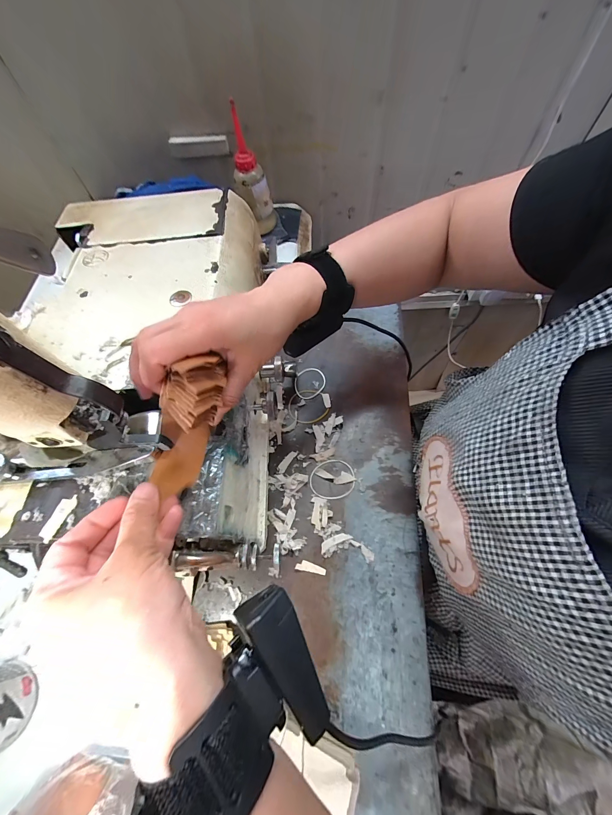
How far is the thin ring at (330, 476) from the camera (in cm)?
36.9
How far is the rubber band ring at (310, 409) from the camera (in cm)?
41.8
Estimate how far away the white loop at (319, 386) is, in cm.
43.8
